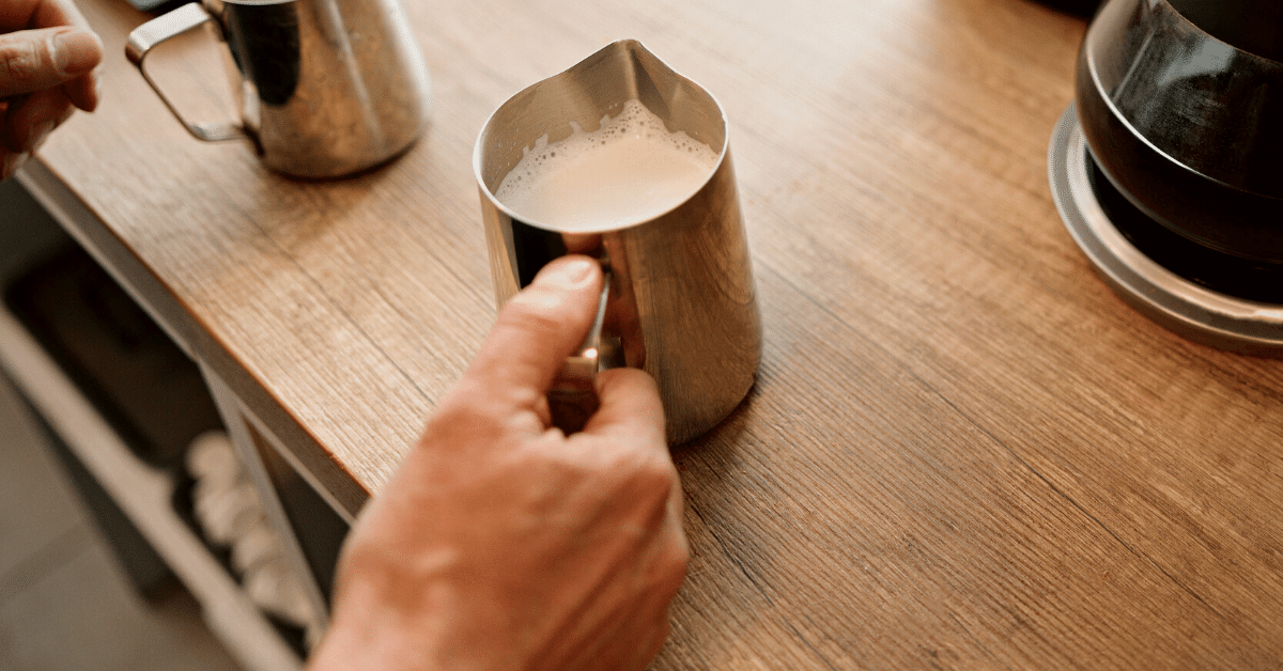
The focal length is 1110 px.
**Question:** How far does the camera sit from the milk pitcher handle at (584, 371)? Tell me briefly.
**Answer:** Roughly 31.3 cm from the viewpoint.

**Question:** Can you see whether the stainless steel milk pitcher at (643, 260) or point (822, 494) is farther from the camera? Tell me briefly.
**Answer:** Looks like point (822, 494).

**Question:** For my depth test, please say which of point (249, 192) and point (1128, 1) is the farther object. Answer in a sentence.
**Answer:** Point (249, 192), it's more distant.

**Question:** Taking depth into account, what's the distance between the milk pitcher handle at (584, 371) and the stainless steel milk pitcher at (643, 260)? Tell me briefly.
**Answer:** Approximately 3.6 cm.

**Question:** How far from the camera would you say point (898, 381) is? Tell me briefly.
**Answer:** About 38.7 cm.

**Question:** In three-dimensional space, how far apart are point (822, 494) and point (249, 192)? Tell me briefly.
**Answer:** Straight line: 27.3 cm.

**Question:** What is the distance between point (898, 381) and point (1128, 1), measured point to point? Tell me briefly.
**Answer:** About 14.8 cm, straight-line.

